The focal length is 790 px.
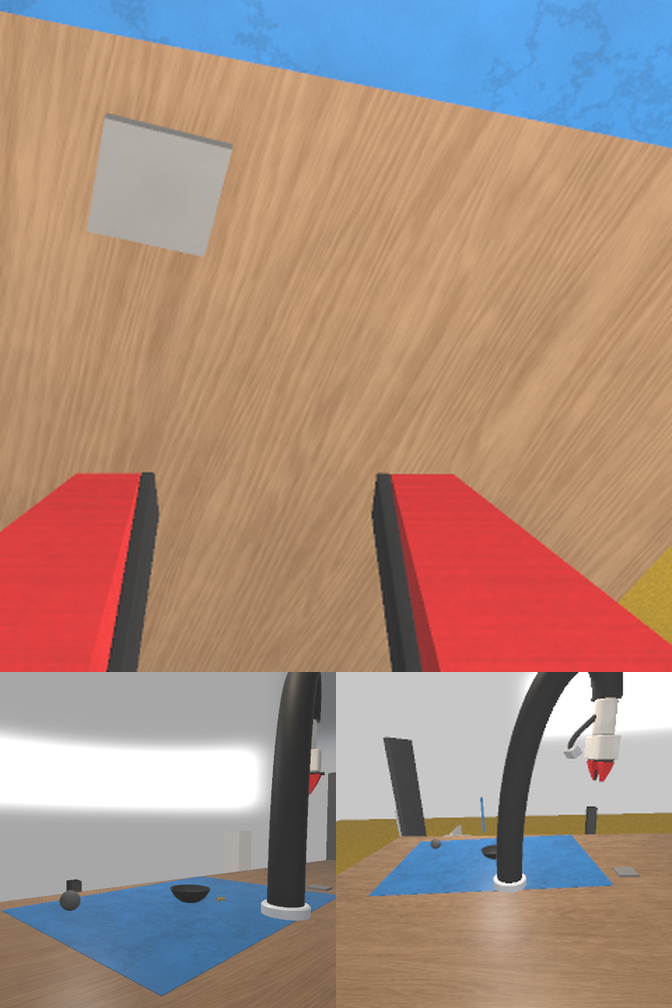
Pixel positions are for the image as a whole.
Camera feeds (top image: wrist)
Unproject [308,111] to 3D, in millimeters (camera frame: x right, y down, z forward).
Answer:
(-11, -94, 332)

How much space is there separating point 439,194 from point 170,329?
144 millimetres

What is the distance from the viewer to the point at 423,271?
1.259 feet

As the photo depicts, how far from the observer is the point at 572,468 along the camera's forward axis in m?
0.472

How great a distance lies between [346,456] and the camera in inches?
17.74

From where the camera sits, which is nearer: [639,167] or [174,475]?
[639,167]

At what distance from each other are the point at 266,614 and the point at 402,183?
0.318m

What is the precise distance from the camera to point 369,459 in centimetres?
45.4

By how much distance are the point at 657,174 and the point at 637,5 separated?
78 mm

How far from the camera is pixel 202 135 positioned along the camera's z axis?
33.3 cm

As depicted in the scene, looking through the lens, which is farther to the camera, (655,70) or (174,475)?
(174,475)

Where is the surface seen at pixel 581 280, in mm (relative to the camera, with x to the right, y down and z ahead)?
(118, -27, 396)

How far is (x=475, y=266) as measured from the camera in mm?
385

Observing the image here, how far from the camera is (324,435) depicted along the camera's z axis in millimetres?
440

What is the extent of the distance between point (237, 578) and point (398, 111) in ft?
1.029

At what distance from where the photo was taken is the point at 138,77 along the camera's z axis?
316mm
